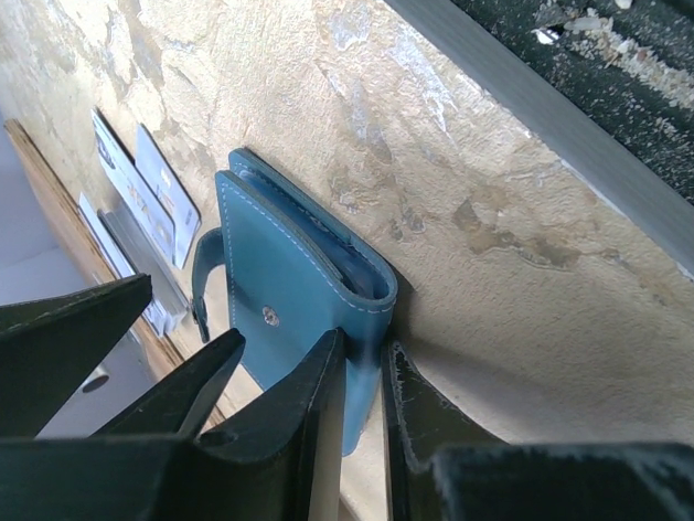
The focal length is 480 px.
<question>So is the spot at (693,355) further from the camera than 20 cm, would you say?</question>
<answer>No.</answer>
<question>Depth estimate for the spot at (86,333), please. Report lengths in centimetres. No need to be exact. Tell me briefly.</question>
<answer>The distance from the camera to the spot at (86,333) is 16 cm.</answer>
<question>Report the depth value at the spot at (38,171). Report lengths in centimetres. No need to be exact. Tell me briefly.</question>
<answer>The spot at (38,171) is at a depth of 51 cm.</answer>
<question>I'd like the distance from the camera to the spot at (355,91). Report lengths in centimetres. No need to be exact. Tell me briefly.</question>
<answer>From the lens, the spot at (355,91) is about 11 cm away.</answer>
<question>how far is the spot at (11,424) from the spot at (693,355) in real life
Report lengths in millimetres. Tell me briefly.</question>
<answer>Taking depth into account, the spot at (693,355) and the spot at (11,424) are 179 mm apart.</answer>
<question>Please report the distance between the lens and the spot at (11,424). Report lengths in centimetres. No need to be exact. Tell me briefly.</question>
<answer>The spot at (11,424) sits 15 cm from the camera.</answer>
